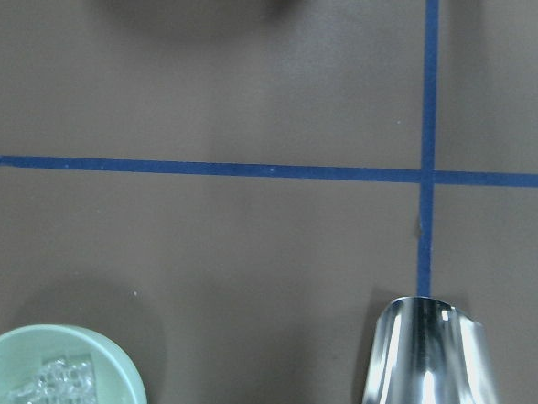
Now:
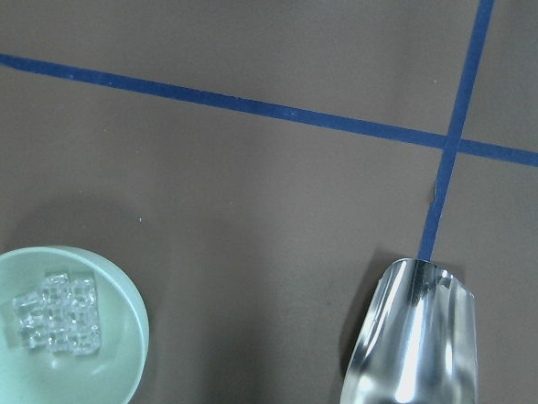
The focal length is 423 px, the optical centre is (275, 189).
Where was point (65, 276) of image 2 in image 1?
[62, 361]
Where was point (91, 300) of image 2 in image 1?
[89, 385]
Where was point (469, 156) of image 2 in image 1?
[447, 185]
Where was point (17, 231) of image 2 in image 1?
[17, 320]
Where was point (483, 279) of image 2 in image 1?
[490, 310]
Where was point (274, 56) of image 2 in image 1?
[247, 121]
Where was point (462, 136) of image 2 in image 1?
[435, 168]
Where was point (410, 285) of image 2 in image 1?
[413, 326]
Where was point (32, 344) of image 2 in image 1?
out of view
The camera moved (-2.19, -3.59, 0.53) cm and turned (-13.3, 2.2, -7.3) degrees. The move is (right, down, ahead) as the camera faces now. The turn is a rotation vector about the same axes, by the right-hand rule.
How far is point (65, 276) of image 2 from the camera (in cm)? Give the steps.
Same point in image 1: (62, 361)
Lens distortion: small
Without the rotation = (62, 361) rotated by (13.3, -2.2, 7.3) degrees = (41, 230)
Shift in y = 230 - 276 = -46 px
Pixels from centre = 230 - 189 = 41 px
Depth = (focal length · move down - pixels from centre · move ahead) / shift = (423 · (-3.59) - 41 · 0.53) / (-46) = (-1518.57 - 21.73) / (-46) = -1540.3 / (-46) = 33.5 cm
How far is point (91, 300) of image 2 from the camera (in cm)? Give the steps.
Same point in image 1: (89, 385)
Lens distortion: small
Without the rotation = (89, 385) rotated by (13.3, -2.2, 7.3) degrees = (67, 254)
Shift in y = 254 - 300 = -46 px
Pixels from centre = 254 - 189 = 65 px
Depth = (focal length · move down - pixels from centre · move ahead) / shift = (423 · (-3.59) - 65 · 0.53) / (-46) = (-1518.57 - 34.45) / (-46) = -1553.02 / (-46) = 33.8 cm
